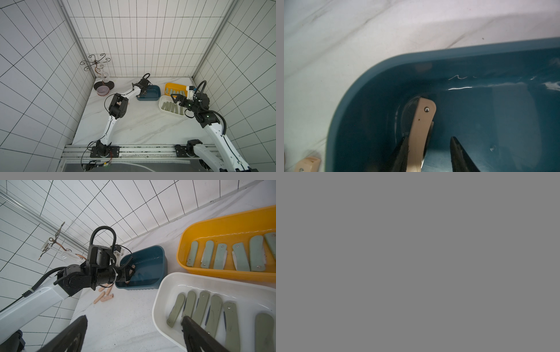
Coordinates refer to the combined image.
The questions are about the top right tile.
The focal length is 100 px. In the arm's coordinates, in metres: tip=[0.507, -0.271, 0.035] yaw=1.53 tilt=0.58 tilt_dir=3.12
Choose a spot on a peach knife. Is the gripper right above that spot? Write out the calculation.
Peach knife: at (422, 119)
Where the gripper would land: (426, 141)
Error right in the image: about -0.003 m
Error up in the image: about 0.020 m
Image right, in the arm's axes = (cos(yaw), sin(yaw)) = (cos(1.53), sin(1.53)) = (0.041, 0.999)
Image up, in the arm's axes = (-sin(yaw), cos(yaw)) = (-0.999, 0.041)
Move = error right * image right + error up * image up = -0.003 * (0.041, 0.999) + 0.020 * (-0.999, 0.041) = (-0.020, -0.002) m
New position = tip + move = (0.507, -0.271) + (-0.020, -0.002) = (0.487, -0.273) m
Distance to move = sqrt((-0.020)^2 + (-0.002)^2) = 0.02010 m
Lined up (within 0.02 m)? 0.02010 >= 0.02, so no
